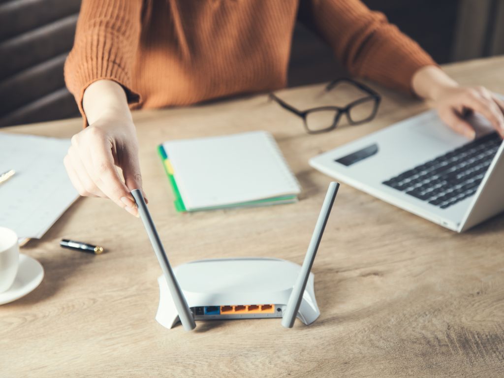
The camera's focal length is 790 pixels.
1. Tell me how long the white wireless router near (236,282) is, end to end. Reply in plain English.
Roughly 7 inches.
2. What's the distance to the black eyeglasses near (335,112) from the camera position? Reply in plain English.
Depth: 52 inches.
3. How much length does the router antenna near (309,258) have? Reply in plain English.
6 inches end to end.
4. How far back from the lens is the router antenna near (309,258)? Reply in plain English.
That's 33 inches.
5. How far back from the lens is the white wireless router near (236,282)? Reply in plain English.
35 inches, roughly.
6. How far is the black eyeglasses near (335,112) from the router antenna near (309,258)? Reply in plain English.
Roughly 21 inches in a straight line.
